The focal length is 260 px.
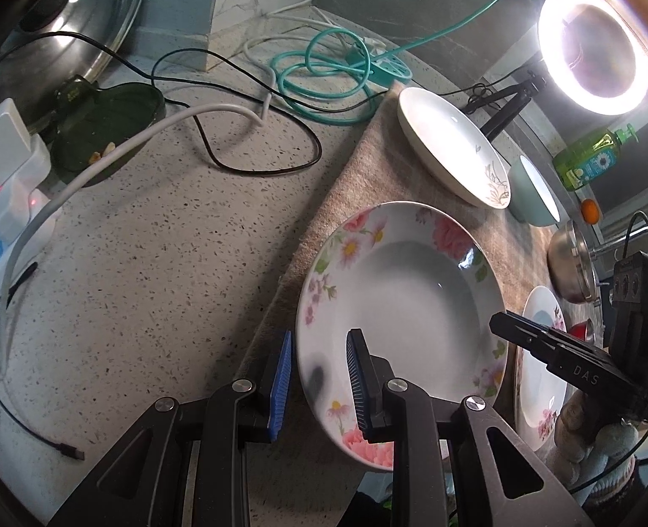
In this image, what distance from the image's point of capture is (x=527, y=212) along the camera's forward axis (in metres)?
0.267

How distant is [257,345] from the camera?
0.135m

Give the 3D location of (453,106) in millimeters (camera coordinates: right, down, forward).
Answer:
(181, -218, 280)

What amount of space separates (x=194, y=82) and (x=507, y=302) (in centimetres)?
42.5

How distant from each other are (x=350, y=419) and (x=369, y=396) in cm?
6.3

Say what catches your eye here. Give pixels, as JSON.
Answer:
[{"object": "steel bowl", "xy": [569, 263]}, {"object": "power strip", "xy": [12, 186]}, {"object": "ring light", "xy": [595, 51]}]

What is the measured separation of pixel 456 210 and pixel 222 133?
0.788 feet

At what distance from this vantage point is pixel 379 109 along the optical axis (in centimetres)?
23.9

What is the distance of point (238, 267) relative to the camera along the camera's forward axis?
0.177 metres

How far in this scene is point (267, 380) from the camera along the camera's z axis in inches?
3.21

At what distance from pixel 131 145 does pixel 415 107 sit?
0.287 m

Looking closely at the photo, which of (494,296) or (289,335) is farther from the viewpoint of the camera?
(494,296)

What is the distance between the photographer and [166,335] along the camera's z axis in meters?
0.145

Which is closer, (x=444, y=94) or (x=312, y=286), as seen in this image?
(x=312, y=286)

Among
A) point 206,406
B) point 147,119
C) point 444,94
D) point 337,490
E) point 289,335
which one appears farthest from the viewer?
point 444,94

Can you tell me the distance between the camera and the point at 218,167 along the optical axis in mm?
196

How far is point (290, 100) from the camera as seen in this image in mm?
236

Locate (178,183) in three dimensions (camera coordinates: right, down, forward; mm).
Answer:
(-117, -65, 179)
